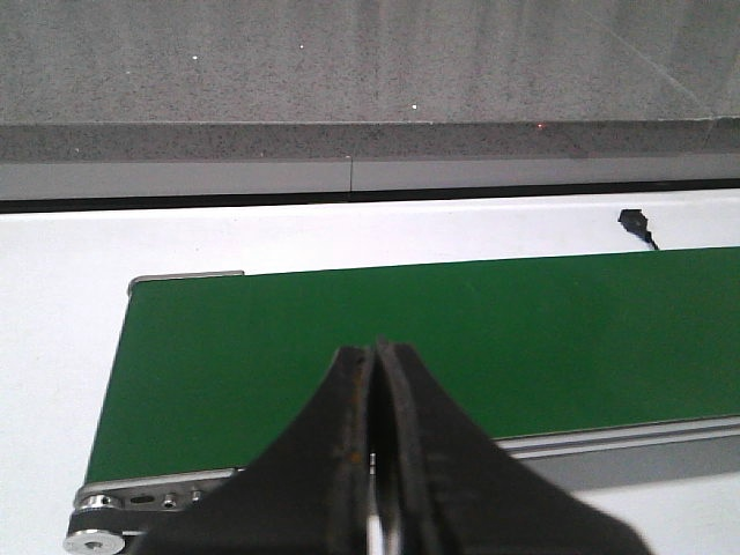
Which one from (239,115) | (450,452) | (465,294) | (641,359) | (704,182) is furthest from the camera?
(704,182)

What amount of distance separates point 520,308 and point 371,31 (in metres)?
0.474

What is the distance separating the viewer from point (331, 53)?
26.26 inches

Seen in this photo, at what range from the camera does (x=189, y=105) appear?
0.546 m

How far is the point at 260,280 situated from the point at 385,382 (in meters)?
0.316

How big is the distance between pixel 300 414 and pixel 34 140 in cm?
53.3

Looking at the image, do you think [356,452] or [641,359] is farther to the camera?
[641,359]

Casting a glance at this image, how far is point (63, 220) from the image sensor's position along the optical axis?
55.5cm

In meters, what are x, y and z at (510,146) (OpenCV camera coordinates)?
(0.142, -0.108, 0.580)

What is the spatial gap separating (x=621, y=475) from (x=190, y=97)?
0.487 meters

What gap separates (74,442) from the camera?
380 mm

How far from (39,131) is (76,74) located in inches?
4.15

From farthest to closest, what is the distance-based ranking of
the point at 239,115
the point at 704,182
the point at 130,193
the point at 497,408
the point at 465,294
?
1. the point at 704,182
2. the point at 130,193
3. the point at 239,115
4. the point at 465,294
5. the point at 497,408

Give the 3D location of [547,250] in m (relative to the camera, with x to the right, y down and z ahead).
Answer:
(0.175, -0.002, 0.563)

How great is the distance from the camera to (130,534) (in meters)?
0.278

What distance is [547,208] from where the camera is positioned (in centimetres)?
61.6

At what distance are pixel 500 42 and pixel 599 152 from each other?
21.9 centimetres

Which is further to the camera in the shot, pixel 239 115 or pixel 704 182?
pixel 704 182

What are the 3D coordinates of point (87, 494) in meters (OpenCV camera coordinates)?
(-0.141, 0.121, 0.285)

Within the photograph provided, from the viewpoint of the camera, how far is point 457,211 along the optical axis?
60.6 cm

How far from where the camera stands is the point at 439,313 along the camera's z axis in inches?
15.46

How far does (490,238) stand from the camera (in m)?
0.573

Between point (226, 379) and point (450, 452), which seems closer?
point (450, 452)
